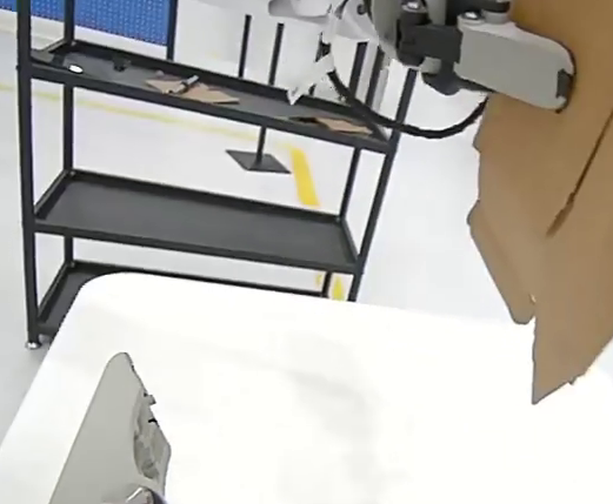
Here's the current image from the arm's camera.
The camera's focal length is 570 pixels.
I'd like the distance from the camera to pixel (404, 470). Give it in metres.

0.43 m.

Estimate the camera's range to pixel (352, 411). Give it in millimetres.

487 mm.

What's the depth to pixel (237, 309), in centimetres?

60 cm.

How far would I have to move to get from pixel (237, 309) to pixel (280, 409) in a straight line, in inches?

6 in.

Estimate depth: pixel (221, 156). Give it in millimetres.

2343 mm.

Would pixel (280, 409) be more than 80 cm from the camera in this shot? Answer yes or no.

No.

